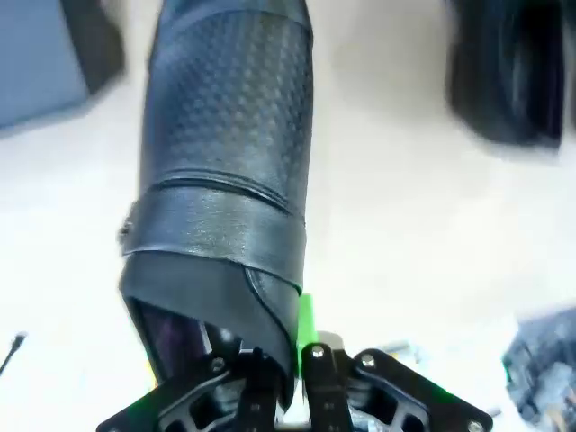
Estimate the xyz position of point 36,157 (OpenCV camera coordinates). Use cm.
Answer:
(-25.6, -6.6, 25.7)

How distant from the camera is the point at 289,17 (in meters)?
0.12

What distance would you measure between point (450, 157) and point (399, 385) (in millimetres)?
227

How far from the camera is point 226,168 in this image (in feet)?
0.34

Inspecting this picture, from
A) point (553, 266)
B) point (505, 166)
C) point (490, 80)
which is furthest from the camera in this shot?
point (553, 266)

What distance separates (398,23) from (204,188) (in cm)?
19.7

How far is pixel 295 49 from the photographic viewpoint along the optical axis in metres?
0.13

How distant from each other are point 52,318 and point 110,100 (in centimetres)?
36.4

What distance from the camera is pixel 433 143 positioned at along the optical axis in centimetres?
25.0

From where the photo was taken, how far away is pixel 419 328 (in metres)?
0.38

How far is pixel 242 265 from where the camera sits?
9.7 centimetres

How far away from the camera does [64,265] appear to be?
1.089ft

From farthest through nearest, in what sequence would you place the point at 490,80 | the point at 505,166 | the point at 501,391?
the point at 501,391 → the point at 505,166 → the point at 490,80

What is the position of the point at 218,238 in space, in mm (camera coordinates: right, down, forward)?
(-21, 5, 97)

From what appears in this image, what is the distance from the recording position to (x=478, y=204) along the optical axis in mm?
281

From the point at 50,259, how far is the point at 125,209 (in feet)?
0.51

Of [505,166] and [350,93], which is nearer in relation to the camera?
[350,93]

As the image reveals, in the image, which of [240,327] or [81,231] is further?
[81,231]

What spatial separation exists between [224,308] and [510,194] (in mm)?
306

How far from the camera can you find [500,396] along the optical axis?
0.48 meters

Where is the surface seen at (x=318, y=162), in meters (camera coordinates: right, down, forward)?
(0.024, -0.049, 0.262)

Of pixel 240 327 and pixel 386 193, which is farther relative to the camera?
pixel 386 193

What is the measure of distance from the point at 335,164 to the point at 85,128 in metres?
0.22
